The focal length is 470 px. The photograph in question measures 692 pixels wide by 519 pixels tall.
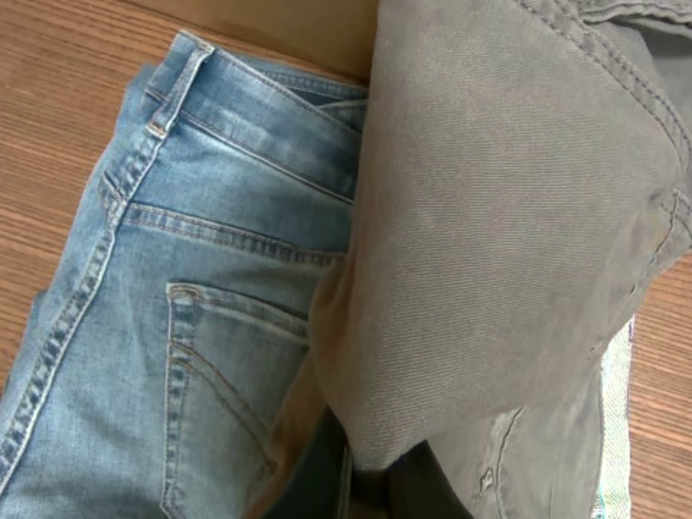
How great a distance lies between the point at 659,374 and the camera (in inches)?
11.10

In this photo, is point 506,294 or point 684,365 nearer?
point 506,294

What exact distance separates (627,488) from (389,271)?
0.266 meters

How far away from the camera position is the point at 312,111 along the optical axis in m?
0.253

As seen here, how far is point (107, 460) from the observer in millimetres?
238

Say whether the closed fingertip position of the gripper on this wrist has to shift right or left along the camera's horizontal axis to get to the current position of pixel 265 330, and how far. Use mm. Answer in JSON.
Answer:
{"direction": "left", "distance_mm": 45}

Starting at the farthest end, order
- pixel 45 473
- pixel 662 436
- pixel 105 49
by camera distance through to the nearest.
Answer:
pixel 105 49, pixel 662 436, pixel 45 473

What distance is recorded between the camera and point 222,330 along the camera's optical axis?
0.242 m

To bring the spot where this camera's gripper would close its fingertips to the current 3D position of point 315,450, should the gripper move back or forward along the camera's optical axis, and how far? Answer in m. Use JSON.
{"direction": "back", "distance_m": 0.023}

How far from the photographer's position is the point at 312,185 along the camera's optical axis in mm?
256

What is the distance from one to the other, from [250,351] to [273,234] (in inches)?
2.42

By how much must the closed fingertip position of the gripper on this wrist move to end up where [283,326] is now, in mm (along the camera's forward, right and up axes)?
(146, -36, 0)

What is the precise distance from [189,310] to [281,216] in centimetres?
6.7

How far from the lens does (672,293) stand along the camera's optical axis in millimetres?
292

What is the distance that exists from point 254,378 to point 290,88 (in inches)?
6.21

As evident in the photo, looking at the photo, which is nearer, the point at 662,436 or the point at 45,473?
the point at 45,473

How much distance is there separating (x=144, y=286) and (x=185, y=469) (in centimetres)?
9.4

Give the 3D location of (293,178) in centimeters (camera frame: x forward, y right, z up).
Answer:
(25.4, -2.8, 4.4)

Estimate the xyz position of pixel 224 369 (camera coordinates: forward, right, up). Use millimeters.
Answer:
(239, -61, -56)

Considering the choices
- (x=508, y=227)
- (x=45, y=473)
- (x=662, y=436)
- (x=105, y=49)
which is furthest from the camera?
(x=105, y=49)

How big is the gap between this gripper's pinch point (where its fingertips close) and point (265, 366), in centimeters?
15.2

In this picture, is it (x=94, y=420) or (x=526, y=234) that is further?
(x=94, y=420)

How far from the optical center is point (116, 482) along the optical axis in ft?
0.782

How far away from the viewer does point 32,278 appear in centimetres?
29.5

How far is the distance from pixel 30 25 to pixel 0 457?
278 mm

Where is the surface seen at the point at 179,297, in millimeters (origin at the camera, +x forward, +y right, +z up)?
(243, -85, -20)

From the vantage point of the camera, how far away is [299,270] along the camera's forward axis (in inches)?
9.80
